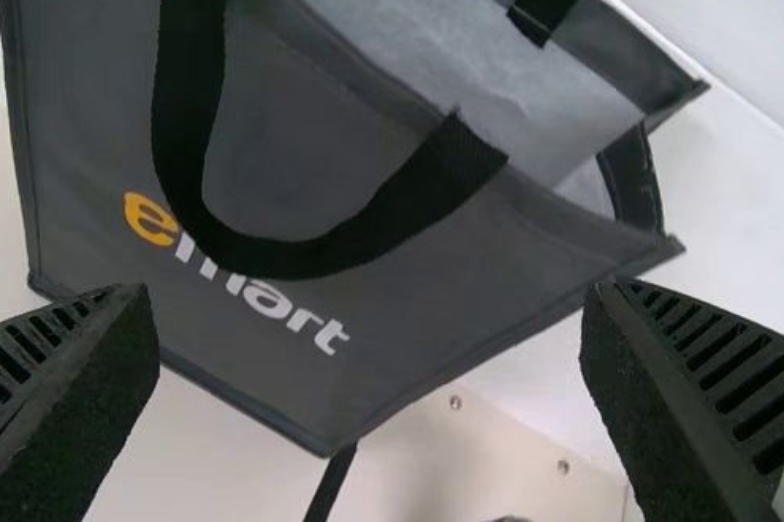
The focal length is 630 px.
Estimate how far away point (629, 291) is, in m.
0.107
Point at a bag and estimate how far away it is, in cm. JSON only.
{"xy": [95, 116], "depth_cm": 30.7}
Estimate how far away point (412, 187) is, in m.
0.243
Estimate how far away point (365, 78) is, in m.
0.223
